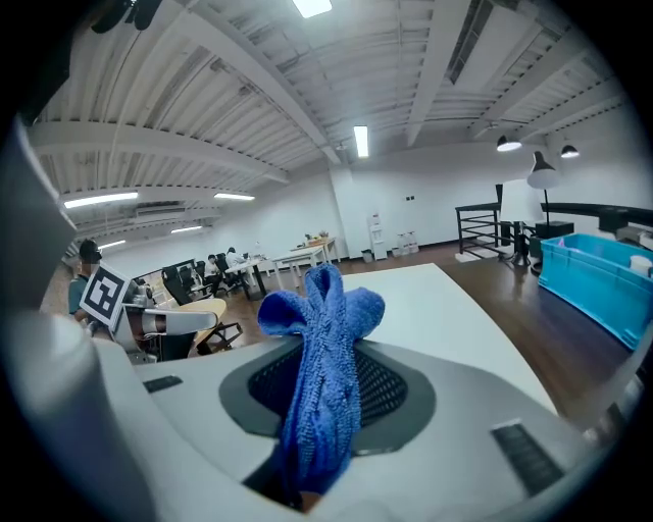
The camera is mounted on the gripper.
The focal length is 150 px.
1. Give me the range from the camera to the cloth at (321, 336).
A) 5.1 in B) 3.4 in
B
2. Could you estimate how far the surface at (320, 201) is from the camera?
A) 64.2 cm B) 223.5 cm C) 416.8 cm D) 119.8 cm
C
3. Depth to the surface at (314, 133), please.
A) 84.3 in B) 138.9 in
A
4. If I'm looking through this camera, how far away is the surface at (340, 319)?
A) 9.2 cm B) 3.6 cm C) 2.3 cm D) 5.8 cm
A
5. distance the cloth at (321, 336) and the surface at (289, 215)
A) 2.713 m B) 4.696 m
B
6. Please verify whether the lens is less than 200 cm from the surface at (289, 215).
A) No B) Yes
A
